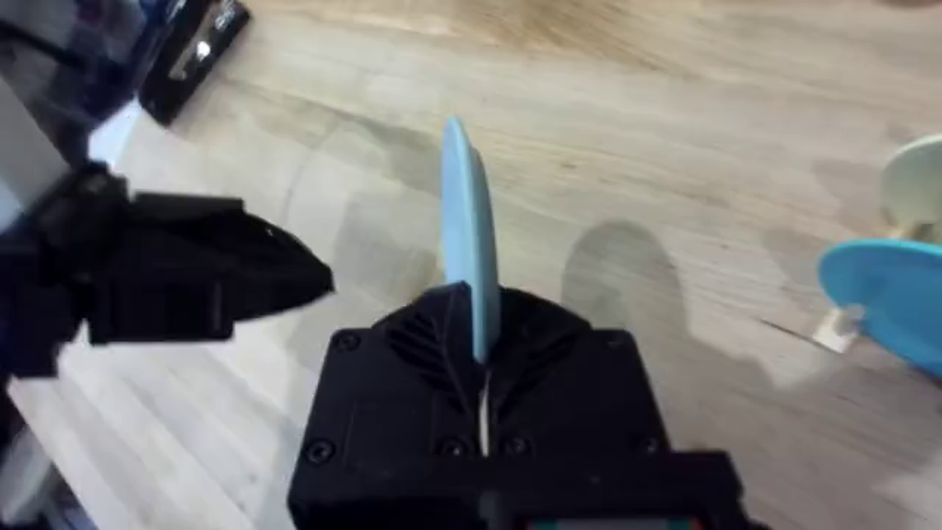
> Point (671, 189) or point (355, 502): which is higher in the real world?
point (355, 502)
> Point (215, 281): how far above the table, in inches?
approx. 8.1 inches
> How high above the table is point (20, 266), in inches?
approx. 10.3 inches
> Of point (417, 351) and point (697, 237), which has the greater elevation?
point (417, 351)
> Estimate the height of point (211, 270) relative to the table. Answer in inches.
approx. 8.2 inches
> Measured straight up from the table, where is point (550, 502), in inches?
approx. 10.6 inches
